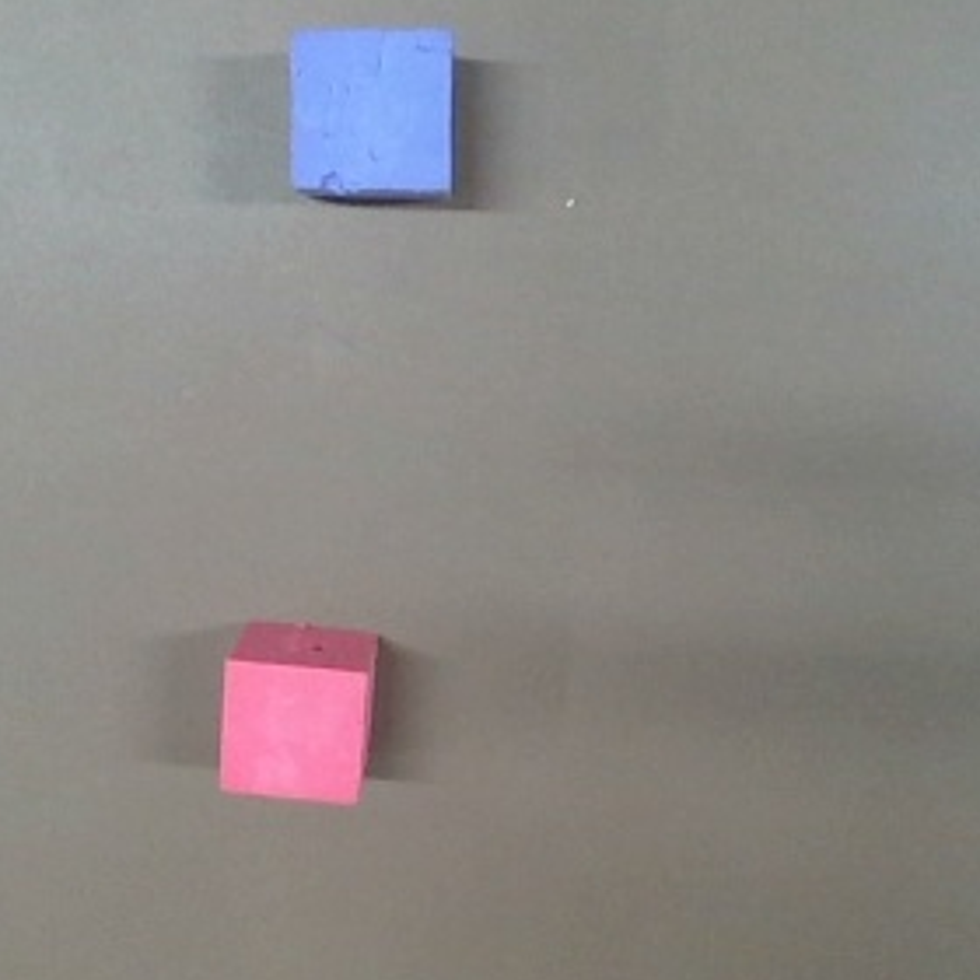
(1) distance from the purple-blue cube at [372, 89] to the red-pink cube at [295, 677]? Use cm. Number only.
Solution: 23.5
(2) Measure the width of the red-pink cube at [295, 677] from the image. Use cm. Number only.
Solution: 6.0
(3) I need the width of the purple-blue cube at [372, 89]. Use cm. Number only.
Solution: 6.1
